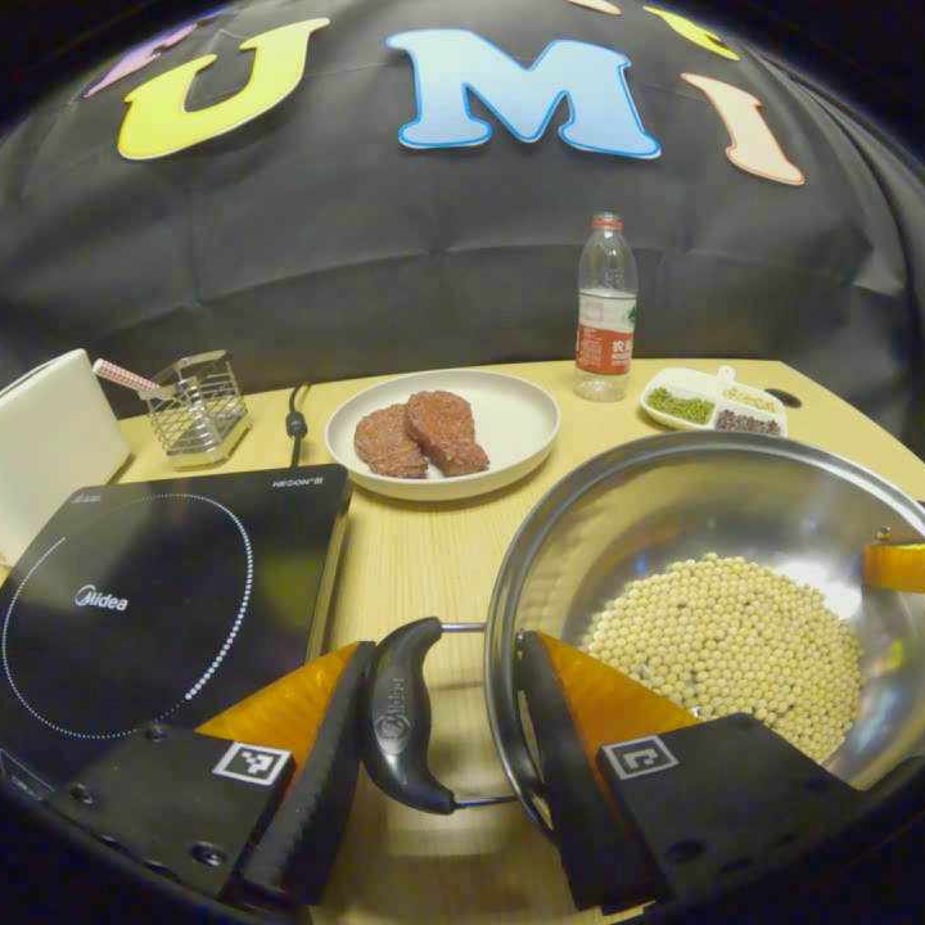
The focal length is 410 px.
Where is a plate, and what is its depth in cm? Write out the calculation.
Position in the image: (517, 409)
Endpoints: (325, 435), (554, 435)
Size in the image = 554 - 325 = 229 px
Actual size ~ 20.6 cm
Distance = focal length * actual size / size in the image = 410 * 20.6 / 229 = 36.9 cm
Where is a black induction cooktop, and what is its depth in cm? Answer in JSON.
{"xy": [162, 601], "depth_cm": 16.8}
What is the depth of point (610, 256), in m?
0.326
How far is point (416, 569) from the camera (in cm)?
25.4
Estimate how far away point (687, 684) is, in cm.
15.0
